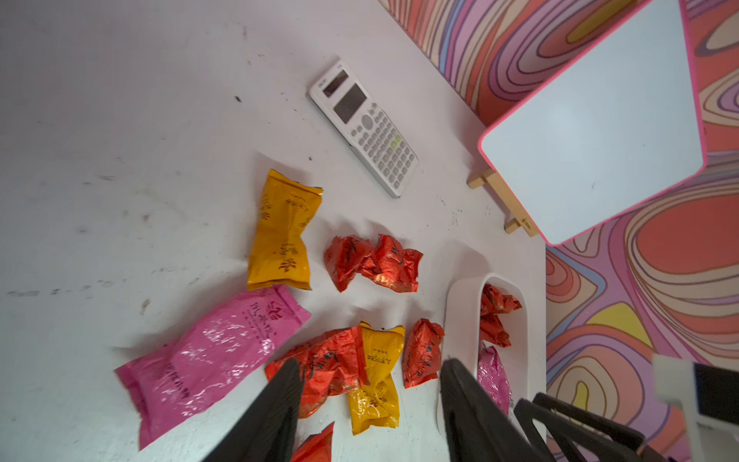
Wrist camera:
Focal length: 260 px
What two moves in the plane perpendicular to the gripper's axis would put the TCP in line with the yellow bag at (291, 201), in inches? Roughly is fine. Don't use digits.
left three inches, then up zero inches
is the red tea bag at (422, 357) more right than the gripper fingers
yes
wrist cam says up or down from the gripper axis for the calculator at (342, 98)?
up
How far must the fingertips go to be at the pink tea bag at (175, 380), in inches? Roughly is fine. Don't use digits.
seven inches
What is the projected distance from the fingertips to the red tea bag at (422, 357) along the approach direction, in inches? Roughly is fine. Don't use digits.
six inches
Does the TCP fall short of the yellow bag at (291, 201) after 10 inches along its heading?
no
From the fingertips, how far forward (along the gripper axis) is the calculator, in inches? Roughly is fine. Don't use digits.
twelve inches
